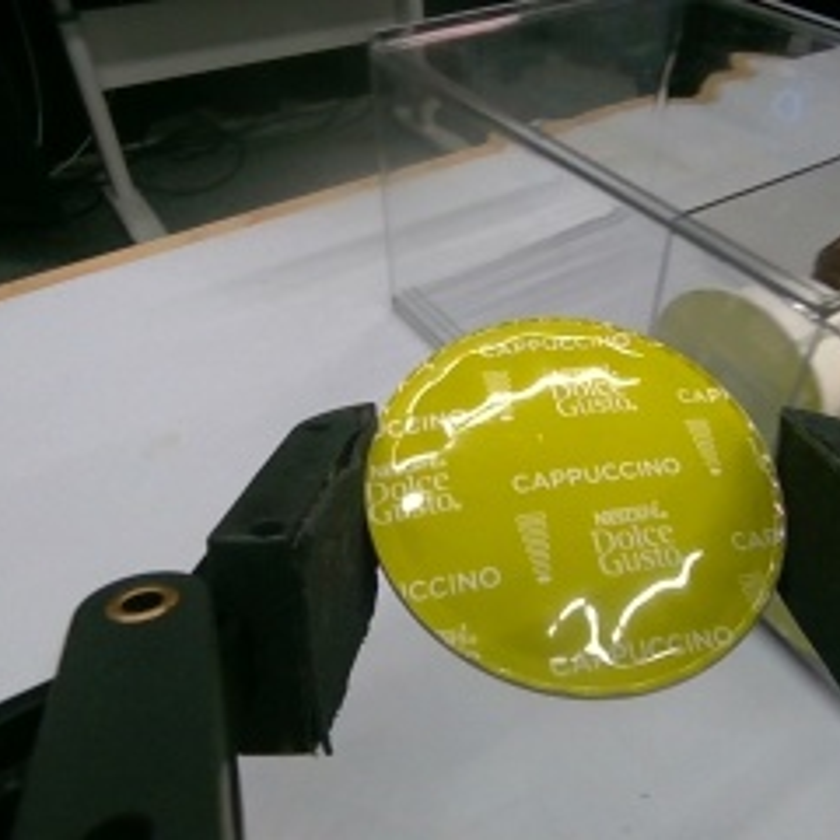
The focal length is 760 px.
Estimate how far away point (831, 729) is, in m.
0.26
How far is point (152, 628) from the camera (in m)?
0.06
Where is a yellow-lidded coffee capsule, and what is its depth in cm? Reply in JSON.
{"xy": [575, 512], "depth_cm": 9.3}
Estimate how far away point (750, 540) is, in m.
0.09
